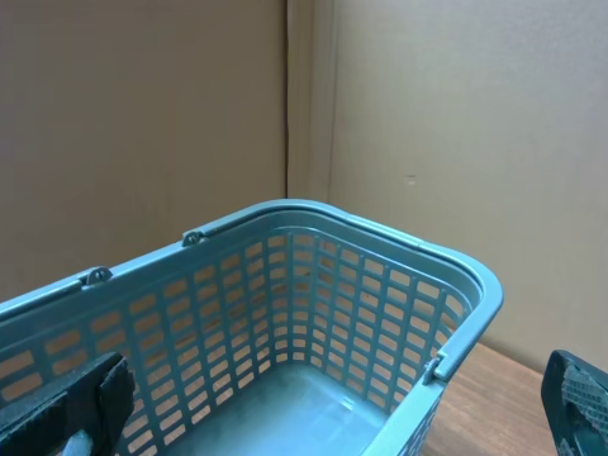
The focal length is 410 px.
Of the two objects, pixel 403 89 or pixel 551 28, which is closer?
pixel 551 28

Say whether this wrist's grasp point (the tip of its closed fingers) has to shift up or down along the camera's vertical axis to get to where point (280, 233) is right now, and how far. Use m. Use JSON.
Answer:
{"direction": "up", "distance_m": 0.027}

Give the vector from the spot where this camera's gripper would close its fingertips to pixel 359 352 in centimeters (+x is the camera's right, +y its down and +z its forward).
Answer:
(6.6, 12.9, 43.8)

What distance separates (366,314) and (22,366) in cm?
35.8

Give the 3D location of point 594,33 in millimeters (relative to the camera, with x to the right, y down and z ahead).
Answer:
(347, -233, 458)

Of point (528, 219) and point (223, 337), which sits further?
point (528, 219)

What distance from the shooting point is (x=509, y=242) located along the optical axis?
2.023ft

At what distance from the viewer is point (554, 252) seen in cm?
57.4

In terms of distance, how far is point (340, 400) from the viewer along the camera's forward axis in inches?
22.01

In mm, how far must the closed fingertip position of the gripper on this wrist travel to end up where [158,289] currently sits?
364

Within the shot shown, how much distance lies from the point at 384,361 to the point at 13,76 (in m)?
0.519

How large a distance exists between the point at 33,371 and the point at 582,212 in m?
0.643

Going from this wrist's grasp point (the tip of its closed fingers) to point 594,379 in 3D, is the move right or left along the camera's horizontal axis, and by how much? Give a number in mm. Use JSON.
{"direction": "right", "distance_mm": 47}

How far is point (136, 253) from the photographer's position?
0.610 m

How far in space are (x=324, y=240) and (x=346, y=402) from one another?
0.750ft

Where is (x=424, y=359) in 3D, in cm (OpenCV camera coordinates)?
(13.7, 14.8, 45.1)

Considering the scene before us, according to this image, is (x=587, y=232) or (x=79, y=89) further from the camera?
(x=587, y=232)

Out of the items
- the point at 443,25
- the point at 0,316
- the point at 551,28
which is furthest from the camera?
the point at 443,25

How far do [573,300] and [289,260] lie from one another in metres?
0.426

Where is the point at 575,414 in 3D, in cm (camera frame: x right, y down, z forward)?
(5.5, 3.8, 7.7)

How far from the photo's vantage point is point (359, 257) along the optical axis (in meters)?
0.488

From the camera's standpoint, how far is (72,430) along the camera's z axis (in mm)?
80

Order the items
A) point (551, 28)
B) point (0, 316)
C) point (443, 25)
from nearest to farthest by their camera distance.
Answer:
point (0, 316)
point (551, 28)
point (443, 25)

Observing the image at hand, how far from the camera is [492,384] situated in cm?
61.6

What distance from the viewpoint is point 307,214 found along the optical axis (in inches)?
20.48

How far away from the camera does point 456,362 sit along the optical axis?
11.02 inches

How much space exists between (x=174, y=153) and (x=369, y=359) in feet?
1.289
